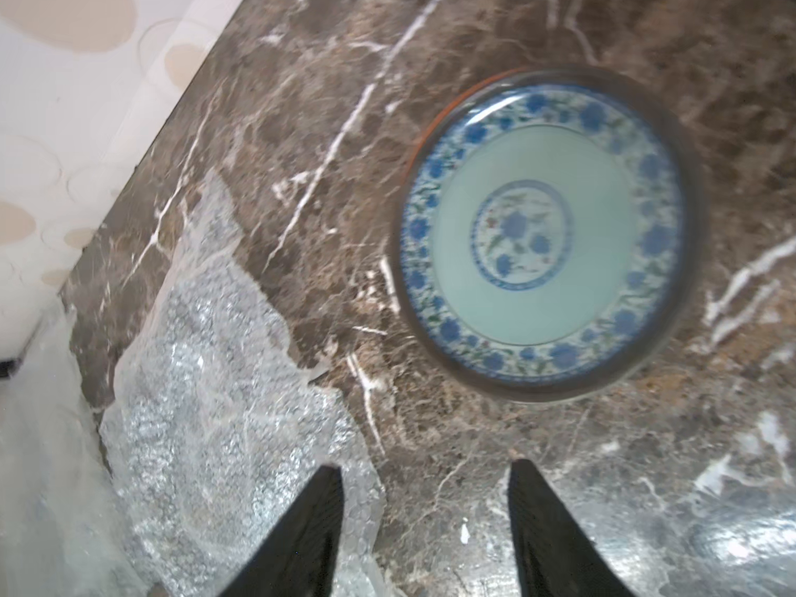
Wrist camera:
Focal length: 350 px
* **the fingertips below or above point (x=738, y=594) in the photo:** above
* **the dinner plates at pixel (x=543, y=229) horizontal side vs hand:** right
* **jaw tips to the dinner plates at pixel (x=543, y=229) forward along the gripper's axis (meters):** 0.108
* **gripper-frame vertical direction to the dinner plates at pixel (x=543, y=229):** up
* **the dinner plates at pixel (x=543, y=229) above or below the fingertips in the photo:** above
